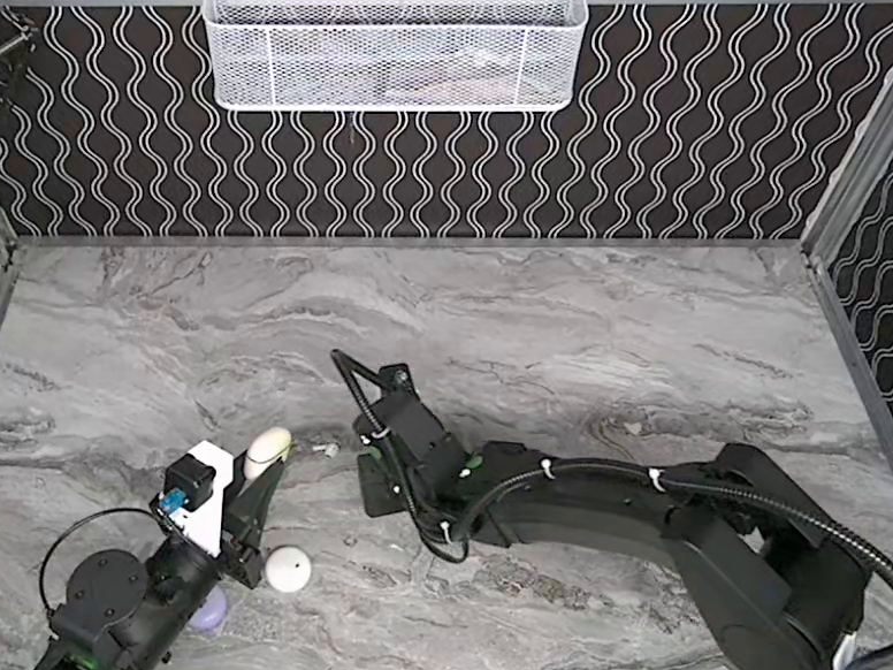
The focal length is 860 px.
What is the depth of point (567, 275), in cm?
120.2
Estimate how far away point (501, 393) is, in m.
1.07
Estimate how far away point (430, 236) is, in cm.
126.8
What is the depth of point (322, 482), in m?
1.00
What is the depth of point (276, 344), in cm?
111.2
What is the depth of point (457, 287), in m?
1.18
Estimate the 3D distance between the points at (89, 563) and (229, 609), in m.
0.30
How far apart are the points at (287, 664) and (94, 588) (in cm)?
32.1
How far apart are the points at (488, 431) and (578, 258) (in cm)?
32.3
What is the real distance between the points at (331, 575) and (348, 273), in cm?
43.9
